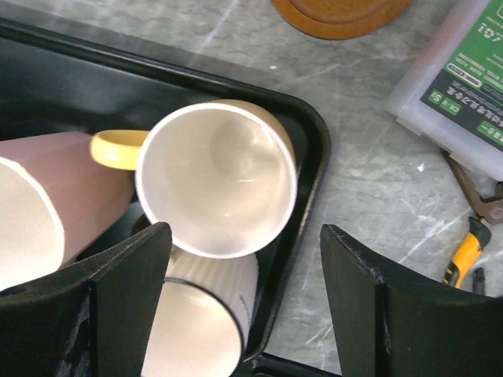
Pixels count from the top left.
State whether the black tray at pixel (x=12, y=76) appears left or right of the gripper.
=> left
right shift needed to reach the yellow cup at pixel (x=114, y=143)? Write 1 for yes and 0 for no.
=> 0
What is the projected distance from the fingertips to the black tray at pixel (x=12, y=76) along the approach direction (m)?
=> ~0.159 m
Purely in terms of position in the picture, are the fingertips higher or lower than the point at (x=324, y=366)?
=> higher
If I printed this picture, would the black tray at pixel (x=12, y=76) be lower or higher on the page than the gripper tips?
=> higher
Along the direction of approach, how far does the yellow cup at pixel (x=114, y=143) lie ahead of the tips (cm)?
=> ~5.2 cm
